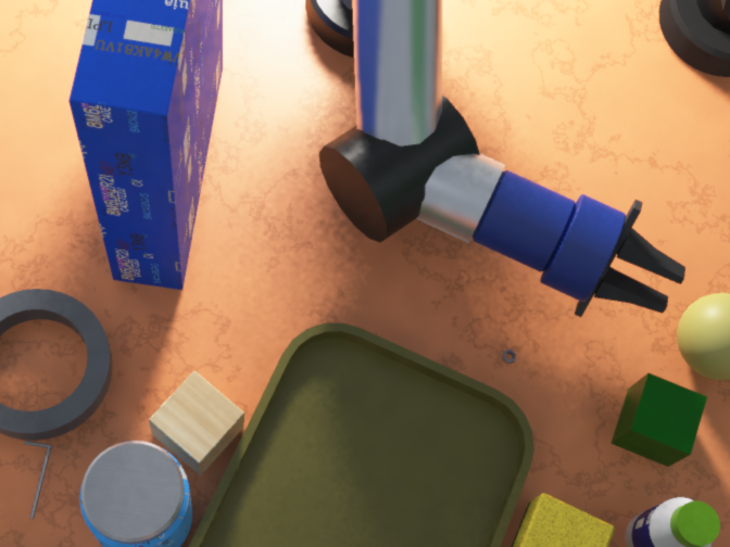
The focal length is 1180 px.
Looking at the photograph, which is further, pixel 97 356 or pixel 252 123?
pixel 252 123

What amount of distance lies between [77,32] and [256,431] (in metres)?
0.365

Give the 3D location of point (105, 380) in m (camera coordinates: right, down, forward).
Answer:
(-0.186, 0.077, 0.850)

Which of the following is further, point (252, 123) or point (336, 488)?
point (252, 123)

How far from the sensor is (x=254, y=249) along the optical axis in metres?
0.921

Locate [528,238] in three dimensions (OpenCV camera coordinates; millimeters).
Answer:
(115, -25, 832)

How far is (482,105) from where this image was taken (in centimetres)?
98.8

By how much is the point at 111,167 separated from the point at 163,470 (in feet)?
0.633

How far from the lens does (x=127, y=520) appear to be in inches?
28.80

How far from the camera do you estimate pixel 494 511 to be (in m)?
0.868

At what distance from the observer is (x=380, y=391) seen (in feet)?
2.919

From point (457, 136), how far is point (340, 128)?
156 millimetres

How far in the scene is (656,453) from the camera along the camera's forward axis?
34.62 inches

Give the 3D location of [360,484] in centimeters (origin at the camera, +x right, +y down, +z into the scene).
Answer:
(-0.4, 15.5, 86.4)

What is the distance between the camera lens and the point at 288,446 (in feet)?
2.845

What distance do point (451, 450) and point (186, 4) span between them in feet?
1.291

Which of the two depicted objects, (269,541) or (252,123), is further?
(252,123)

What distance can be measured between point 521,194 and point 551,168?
5.92 inches

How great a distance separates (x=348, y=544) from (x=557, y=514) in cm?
15.1

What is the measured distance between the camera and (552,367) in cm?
91.5

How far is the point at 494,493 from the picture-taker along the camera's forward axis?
0.873 metres
